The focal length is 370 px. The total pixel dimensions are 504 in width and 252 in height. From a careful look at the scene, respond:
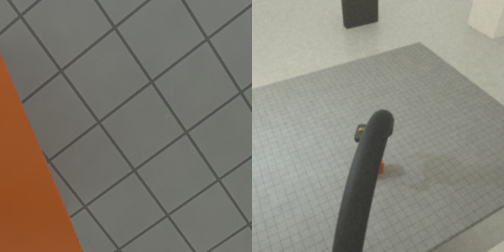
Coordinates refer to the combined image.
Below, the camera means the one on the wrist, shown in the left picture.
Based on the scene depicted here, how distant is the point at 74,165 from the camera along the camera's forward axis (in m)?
0.187

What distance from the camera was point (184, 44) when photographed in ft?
0.642

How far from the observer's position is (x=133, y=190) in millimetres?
197

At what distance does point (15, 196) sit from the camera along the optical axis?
11.3 cm
